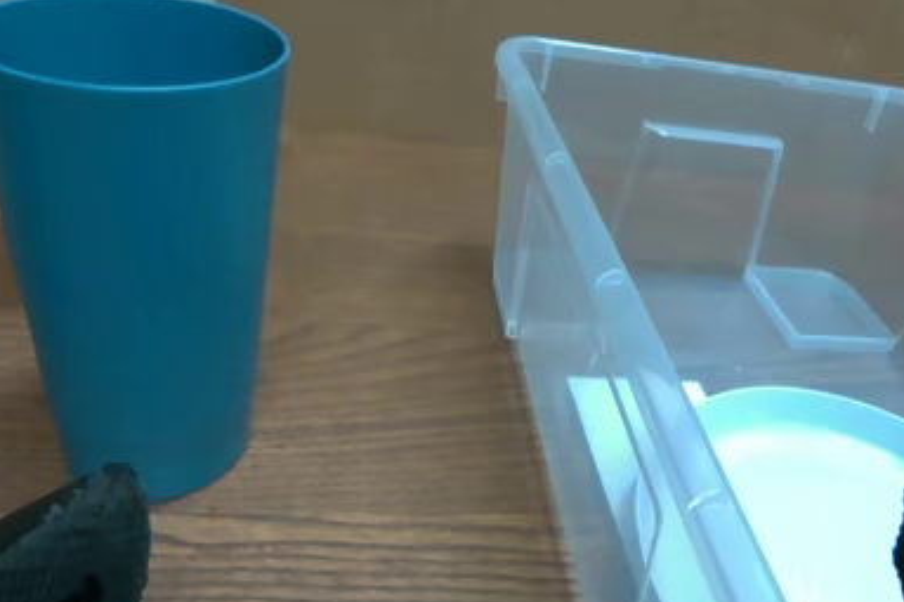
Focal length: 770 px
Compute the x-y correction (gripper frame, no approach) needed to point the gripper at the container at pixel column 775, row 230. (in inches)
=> Right: 6 inches; down: 6 inches
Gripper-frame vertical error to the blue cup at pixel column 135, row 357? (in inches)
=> Down: 3 inches
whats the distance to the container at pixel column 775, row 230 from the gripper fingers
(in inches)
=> 17 inches
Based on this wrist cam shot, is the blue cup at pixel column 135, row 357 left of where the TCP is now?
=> Yep
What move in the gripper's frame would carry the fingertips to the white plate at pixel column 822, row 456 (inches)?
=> Right: 5 inches; down: 6 inches; forward: 7 inches
